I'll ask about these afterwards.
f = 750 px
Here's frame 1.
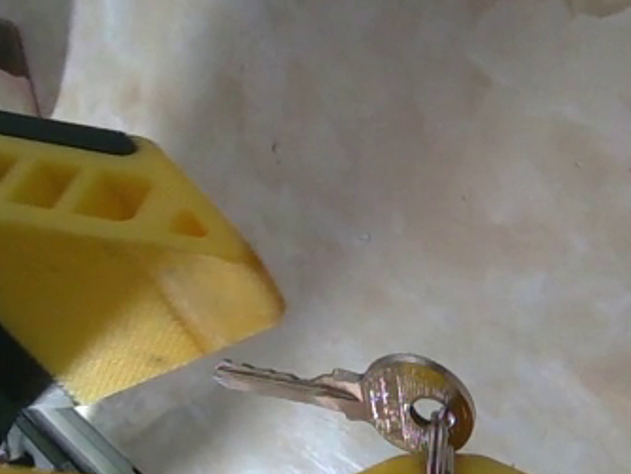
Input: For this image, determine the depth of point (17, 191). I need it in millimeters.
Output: 130 mm
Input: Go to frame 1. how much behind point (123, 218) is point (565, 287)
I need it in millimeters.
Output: 77 mm
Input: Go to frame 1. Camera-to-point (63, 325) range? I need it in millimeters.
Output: 141 mm
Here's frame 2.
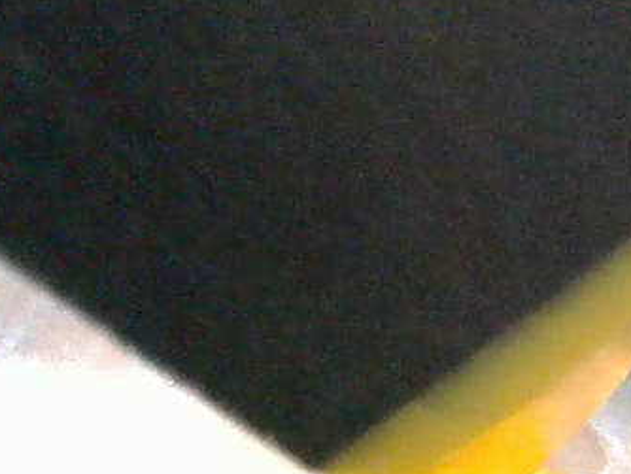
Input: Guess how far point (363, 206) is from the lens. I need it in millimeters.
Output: 34 mm
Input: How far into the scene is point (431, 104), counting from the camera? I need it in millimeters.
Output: 34 mm
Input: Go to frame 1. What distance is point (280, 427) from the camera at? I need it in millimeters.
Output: 322 mm
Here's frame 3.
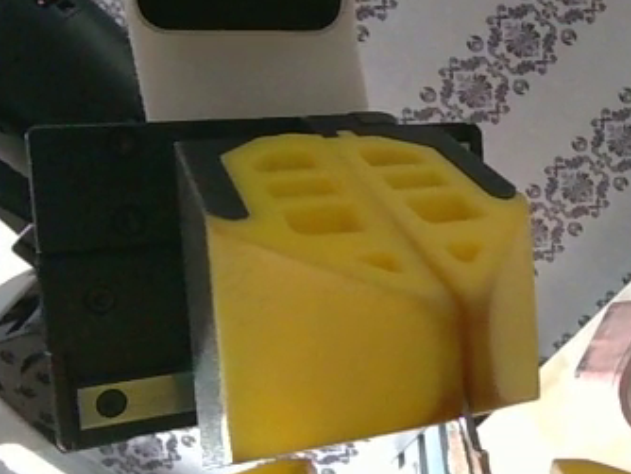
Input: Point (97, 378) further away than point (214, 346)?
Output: yes
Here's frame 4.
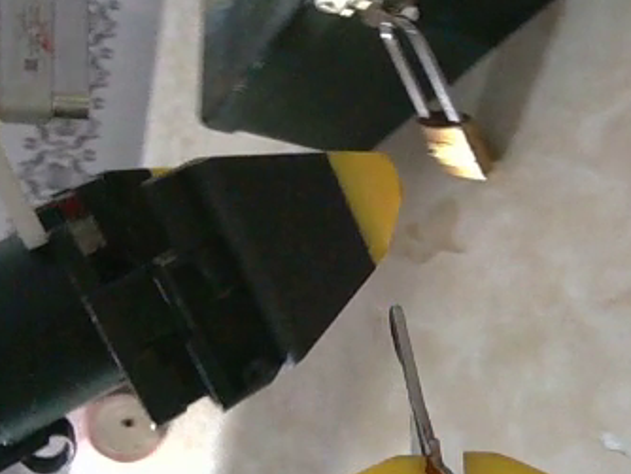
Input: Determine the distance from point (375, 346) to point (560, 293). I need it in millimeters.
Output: 121 mm
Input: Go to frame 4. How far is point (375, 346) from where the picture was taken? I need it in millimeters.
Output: 357 mm
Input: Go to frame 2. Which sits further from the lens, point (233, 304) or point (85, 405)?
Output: point (85, 405)
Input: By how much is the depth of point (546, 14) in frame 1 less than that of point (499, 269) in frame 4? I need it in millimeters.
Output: 81 mm
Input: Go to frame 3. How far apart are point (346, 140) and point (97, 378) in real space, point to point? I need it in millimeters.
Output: 72 mm
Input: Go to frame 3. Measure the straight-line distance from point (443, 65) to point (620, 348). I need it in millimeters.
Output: 288 mm
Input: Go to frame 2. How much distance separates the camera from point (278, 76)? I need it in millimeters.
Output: 31 mm
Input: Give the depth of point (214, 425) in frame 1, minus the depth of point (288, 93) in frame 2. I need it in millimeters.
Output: 327 mm
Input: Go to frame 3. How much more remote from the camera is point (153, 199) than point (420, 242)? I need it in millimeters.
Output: 53 mm
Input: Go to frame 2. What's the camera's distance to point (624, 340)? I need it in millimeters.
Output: 45 mm
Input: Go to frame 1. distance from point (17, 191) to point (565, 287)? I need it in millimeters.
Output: 148 mm
